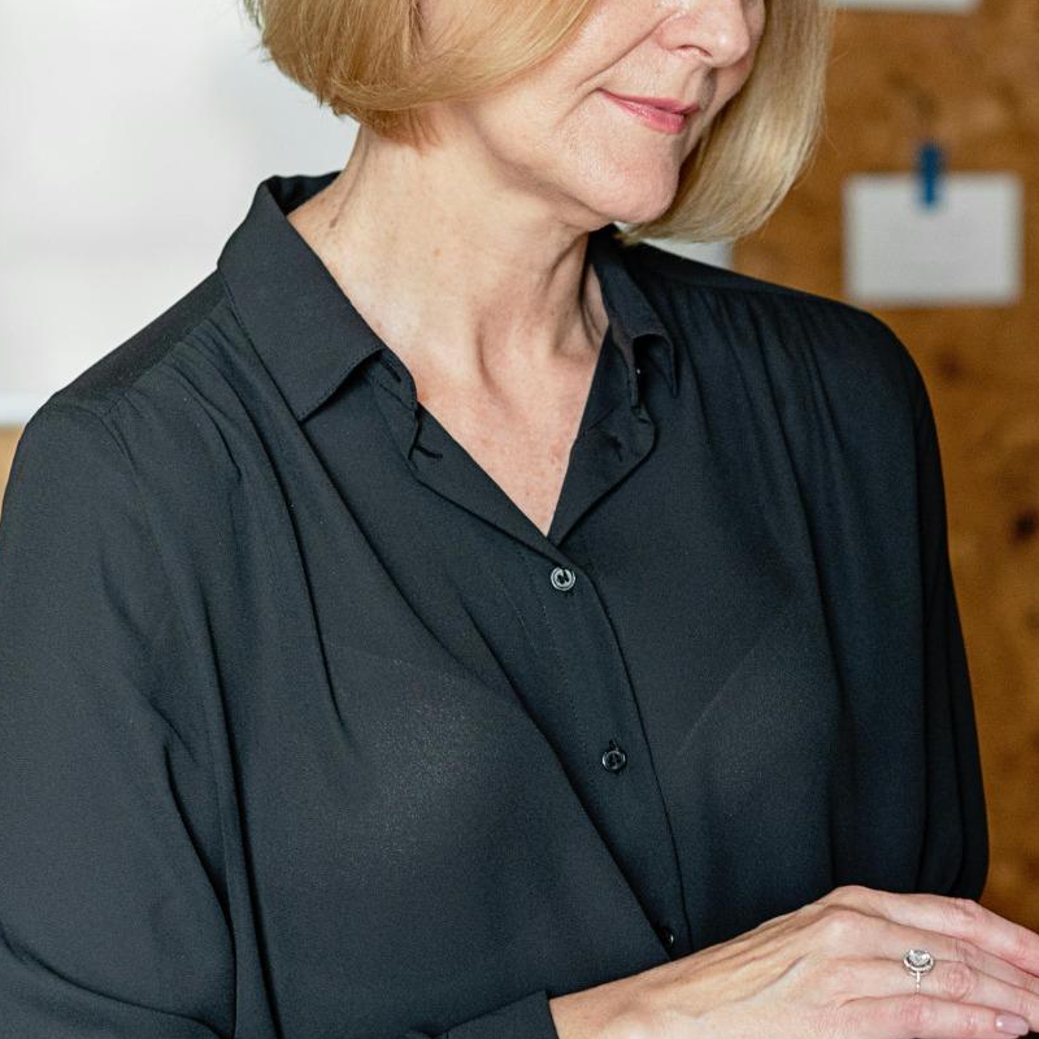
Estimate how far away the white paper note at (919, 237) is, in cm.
311.5
